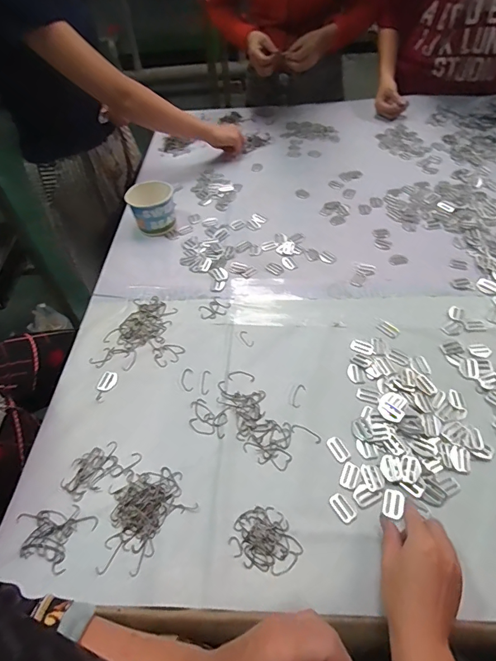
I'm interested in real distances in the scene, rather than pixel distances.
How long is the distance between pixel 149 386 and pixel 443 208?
0.69 meters

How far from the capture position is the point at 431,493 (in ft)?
1.63

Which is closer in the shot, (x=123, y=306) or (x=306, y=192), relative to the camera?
(x=123, y=306)

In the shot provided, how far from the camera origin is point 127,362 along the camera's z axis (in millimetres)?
652

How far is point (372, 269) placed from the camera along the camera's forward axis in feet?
2.46

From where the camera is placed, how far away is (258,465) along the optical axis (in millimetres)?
533

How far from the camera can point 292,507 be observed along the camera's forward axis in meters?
0.50

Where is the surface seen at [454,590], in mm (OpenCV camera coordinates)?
(192, 243, 387)

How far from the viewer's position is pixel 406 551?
400 mm

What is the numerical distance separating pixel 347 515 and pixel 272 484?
3.76 inches

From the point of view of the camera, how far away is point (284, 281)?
748mm

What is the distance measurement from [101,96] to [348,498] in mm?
945

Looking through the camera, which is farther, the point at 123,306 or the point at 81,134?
the point at 81,134

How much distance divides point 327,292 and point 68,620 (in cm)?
56.6

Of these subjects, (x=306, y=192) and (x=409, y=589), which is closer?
(x=409, y=589)

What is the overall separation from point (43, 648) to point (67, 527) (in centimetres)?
28.8

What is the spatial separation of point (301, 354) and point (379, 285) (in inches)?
8.31

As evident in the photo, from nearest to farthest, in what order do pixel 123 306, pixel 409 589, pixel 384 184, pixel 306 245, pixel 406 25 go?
pixel 409 589, pixel 123 306, pixel 306 245, pixel 384 184, pixel 406 25

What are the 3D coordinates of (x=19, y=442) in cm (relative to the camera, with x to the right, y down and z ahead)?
(-38.2, 18.6, 68.4)

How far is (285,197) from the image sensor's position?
36.20 inches

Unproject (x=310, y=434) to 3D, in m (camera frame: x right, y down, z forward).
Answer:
(0.084, 0.140, 0.557)

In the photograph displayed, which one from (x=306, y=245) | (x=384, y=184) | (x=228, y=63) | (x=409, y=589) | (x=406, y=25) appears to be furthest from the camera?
(x=228, y=63)

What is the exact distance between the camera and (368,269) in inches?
29.65
